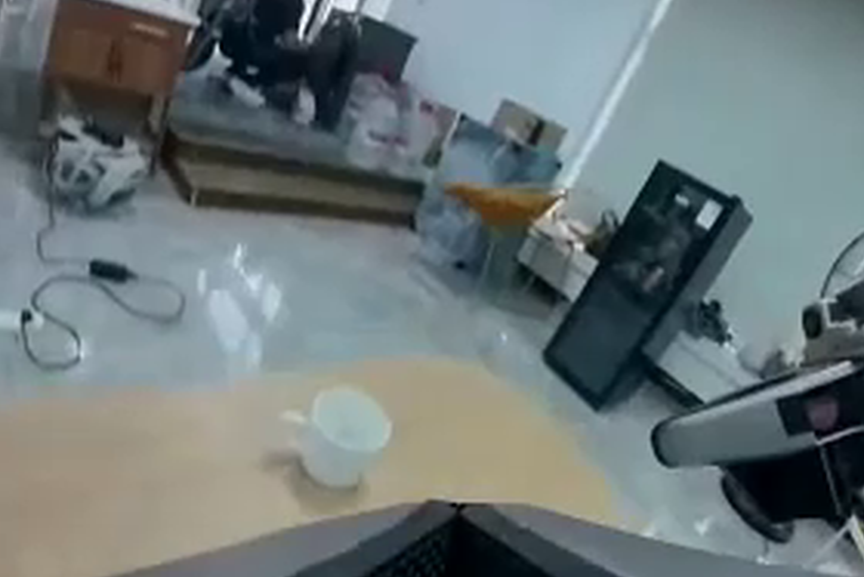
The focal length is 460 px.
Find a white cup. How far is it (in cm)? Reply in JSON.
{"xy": [344, 430], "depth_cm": 56.6}
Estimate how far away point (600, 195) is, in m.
3.09
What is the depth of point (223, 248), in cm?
189.9
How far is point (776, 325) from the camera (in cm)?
236.1
